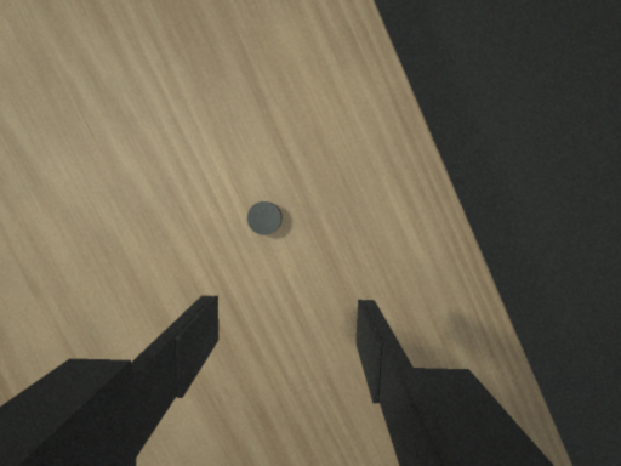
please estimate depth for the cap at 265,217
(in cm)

24.7

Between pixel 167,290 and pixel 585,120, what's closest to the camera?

pixel 167,290

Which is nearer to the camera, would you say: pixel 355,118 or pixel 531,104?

pixel 355,118

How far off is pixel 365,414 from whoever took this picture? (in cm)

27.2

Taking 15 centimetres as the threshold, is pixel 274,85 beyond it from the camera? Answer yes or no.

Yes.

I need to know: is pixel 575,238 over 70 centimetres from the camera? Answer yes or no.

Yes.

